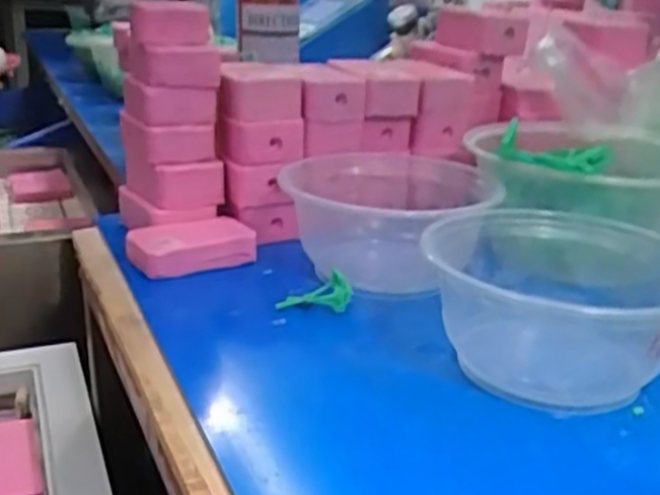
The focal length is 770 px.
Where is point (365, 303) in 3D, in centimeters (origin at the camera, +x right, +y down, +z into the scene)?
(2.0, 3.2, 43.9)

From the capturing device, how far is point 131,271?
46.9 centimetres

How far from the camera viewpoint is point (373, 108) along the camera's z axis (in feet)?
1.75

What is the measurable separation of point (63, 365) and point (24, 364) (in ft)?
0.11

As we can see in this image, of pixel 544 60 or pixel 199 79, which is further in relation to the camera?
pixel 544 60

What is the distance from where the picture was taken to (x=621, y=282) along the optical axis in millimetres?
400

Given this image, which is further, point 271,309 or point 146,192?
point 146,192

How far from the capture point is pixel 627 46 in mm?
640

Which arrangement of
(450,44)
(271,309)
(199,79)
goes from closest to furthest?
(271,309)
(199,79)
(450,44)

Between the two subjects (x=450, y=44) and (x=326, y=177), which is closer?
(x=326, y=177)

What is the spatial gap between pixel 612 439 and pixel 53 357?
1.694 ft

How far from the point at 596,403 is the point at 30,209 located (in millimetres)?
819

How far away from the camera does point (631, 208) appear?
0.45 metres

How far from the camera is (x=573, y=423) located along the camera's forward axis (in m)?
0.33

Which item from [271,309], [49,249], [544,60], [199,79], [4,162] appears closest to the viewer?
[271,309]

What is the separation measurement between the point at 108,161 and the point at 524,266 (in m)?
0.52

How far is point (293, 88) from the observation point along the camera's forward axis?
49.8cm

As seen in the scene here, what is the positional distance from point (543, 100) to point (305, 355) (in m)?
0.34

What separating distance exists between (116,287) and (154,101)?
0.12 metres

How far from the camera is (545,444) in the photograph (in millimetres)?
317

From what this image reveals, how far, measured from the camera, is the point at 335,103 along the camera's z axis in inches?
20.39

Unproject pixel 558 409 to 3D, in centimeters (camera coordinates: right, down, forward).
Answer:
(10.1, 7.2, 33.8)

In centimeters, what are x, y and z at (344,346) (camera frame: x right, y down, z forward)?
(0.7, 5.0, 39.1)
